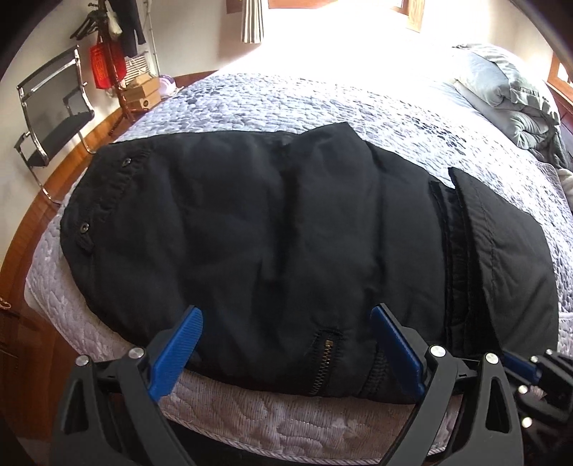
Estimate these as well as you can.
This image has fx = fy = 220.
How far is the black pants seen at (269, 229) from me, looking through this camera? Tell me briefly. Roughly 16.0 centimeters from the viewpoint.
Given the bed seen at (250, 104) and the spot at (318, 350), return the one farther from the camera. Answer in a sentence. The bed seen at (250, 104) is more distant.
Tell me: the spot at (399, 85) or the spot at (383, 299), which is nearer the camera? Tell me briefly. the spot at (383, 299)
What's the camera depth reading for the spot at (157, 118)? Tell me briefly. Approximately 36.2 centimeters.
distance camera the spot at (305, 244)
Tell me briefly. 15.2 centimeters.
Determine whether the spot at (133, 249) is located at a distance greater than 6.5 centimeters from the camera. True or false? true
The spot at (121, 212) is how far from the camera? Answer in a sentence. The camera is 16.4 centimeters from the spot at (121, 212).
